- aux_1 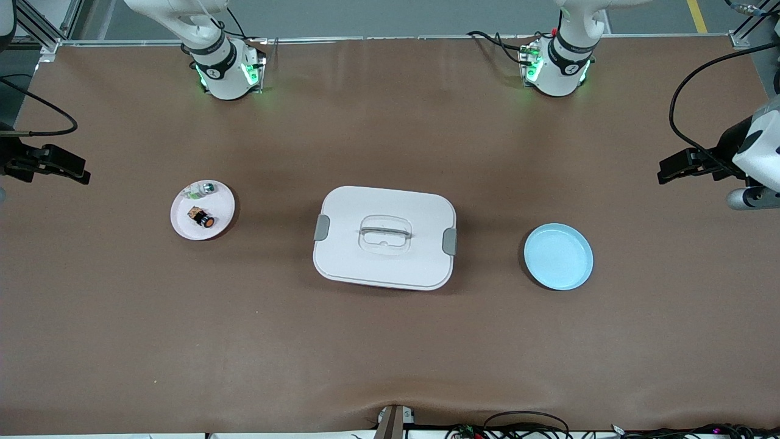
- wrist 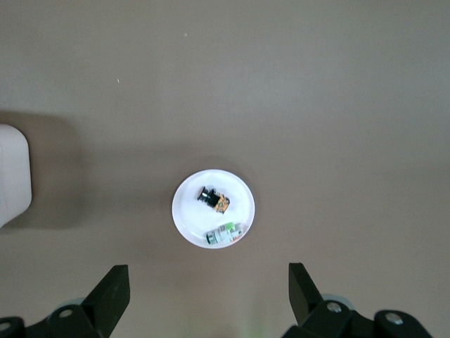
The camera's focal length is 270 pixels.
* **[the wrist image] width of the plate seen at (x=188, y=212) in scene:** 7.2 inches.
